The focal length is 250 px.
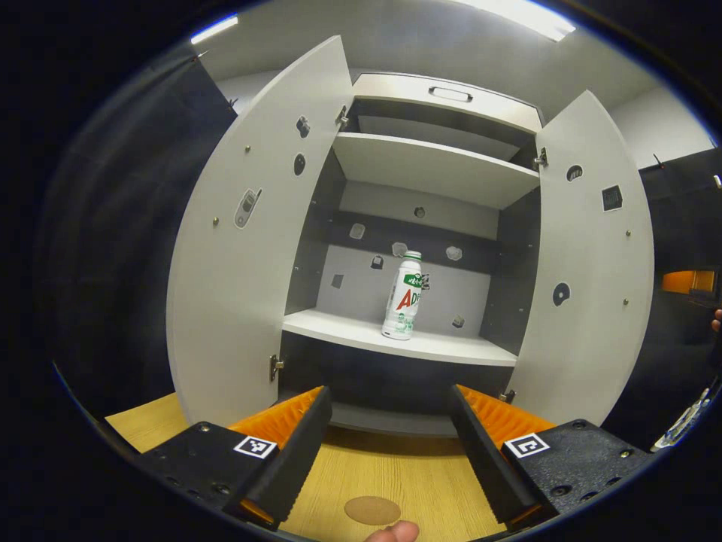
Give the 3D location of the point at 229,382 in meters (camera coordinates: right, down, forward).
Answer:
(-0.173, 0.156, 0.243)

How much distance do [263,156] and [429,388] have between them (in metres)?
0.674

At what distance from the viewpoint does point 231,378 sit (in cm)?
24.7

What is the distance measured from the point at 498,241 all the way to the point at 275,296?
58.2 cm

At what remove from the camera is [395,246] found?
25.36 inches

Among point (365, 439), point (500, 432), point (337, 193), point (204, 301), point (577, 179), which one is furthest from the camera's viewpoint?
point (337, 193)

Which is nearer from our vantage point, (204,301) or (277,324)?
(204,301)

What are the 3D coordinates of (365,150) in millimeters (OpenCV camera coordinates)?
(1, -307, 478)

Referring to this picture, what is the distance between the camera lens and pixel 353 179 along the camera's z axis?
655mm

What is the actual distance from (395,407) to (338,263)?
1.458ft

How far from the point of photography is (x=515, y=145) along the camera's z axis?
45.1 centimetres

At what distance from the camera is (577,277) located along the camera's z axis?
0.803 feet

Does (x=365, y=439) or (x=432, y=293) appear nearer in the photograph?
(x=365, y=439)

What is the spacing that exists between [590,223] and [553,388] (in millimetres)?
284

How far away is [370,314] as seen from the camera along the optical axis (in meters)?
0.646

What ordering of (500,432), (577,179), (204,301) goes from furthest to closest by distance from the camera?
(577,179) > (204,301) > (500,432)

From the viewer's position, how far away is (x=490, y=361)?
0.351 meters

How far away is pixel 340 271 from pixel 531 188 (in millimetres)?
548

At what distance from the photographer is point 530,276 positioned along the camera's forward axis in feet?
1.275

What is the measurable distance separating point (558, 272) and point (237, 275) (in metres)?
0.465

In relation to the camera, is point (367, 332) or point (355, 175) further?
point (355, 175)

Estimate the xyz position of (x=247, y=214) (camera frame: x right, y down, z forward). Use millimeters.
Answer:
(-131, -73, 248)

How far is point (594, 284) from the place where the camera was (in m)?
0.203
